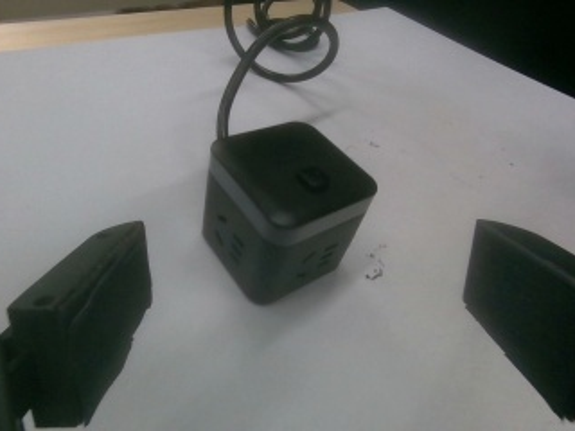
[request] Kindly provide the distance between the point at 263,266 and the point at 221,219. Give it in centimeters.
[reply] approximately 3.0 centimeters
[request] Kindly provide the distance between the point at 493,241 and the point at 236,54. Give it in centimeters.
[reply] approximately 33.6 centimeters
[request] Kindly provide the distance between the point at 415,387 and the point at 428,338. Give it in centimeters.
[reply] approximately 2.8 centimeters
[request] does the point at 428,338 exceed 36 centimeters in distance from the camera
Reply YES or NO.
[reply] NO
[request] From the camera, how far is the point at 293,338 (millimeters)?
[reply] approximately 178 millimeters
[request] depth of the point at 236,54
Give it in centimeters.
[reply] approximately 36.9 centimeters
